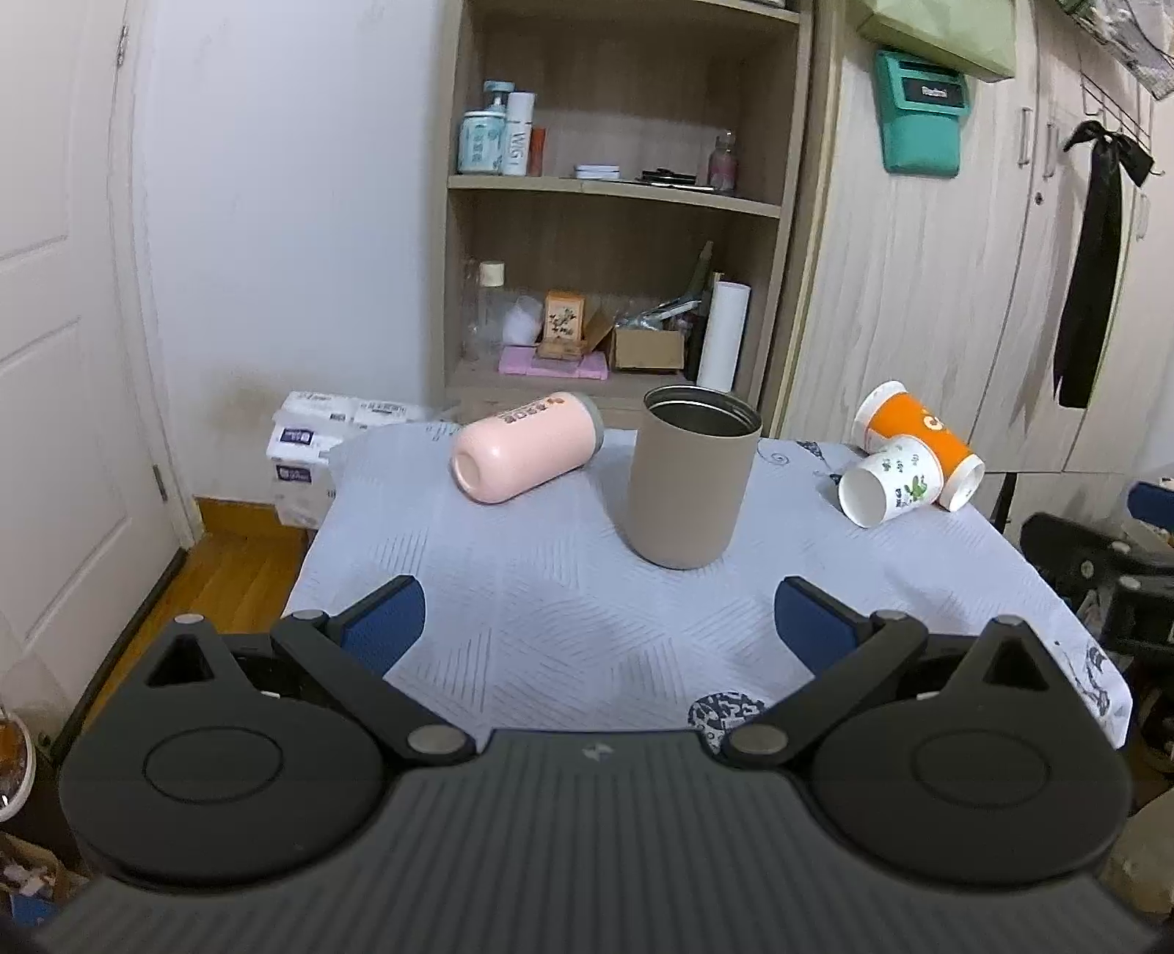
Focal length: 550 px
Compute the real length of the beige metal cup located at column 666, row 508. A rough figure will do.

12 cm

How much is the width of the pink tumbler? A rough figure will do.

6 cm

will need to grip the beige metal cup located at column 666, row 508, how wide is it
A rough figure will do.

7 cm

Tell me the distance between the white patterned paper cup located at column 894, row 481 and the pink tumbler located at column 503, row 455. A rough figure will do.

30 cm

